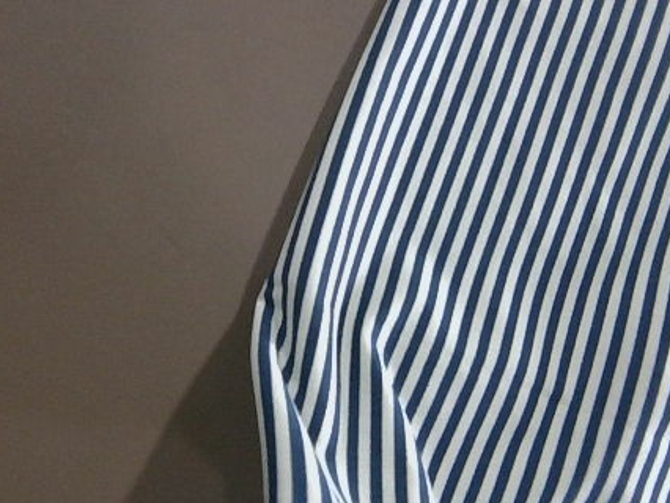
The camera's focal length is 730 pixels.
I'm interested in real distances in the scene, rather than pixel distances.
How far is the spot at x=434, y=285 from the spot at x=434, y=316?
Roughly 0.9 centimetres.

Tell me the distance between the spot at x=486, y=291 and the spot at x=493, y=137.
Roughly 4.9 centimetres.

Depth of the spot at x=106, y=301 from the viewer?
Roughly 21.2 centimetres.

How far does the spot at x=529, y=323 lie from the point of view of this shot?
Roughly 23.1 centimetres.

